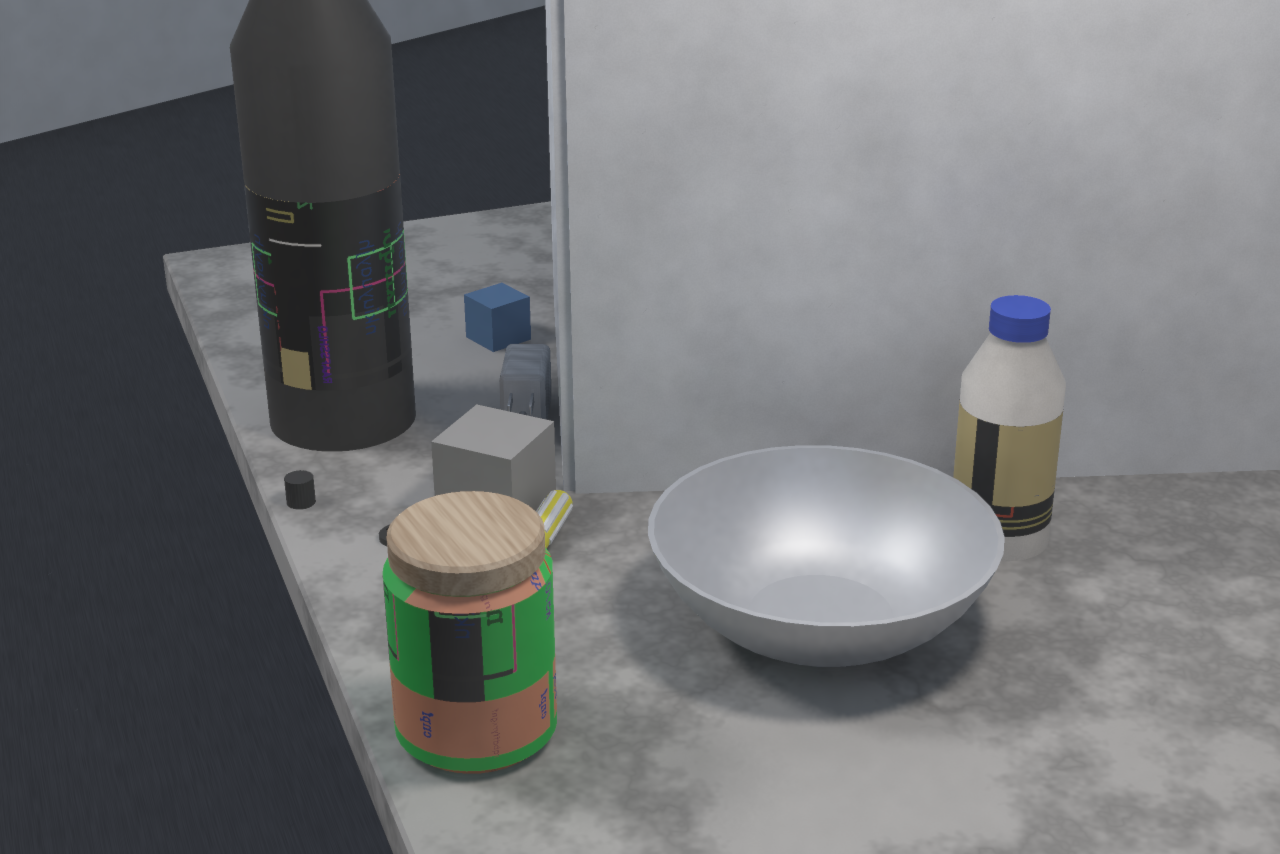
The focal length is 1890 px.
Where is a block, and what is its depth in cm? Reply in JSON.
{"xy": [496, 455], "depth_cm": 100.2}
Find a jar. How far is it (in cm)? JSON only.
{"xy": [470, 631], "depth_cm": 79.9}
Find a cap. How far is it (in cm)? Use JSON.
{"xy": [299, 489], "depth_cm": 104.4}
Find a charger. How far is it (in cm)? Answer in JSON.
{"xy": [526, 380], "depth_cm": 111.3}
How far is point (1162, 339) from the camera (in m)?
1.042
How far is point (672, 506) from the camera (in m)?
0.957
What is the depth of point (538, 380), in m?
1.113
